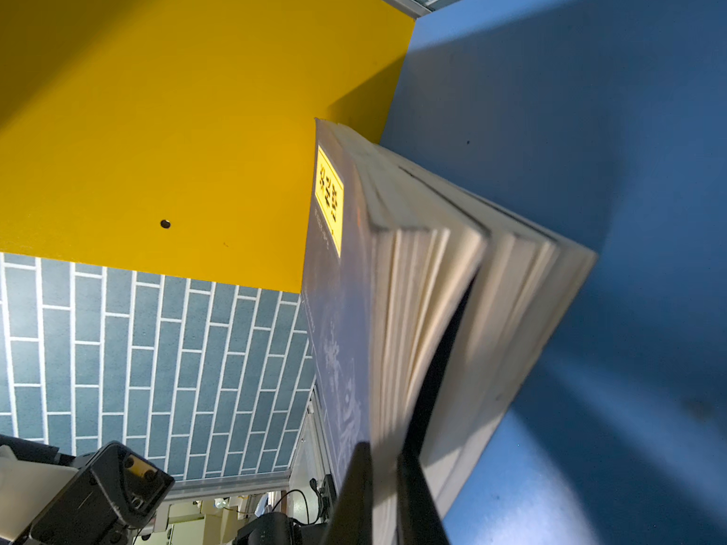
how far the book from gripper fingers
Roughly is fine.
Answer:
Something like 6 centimeters.
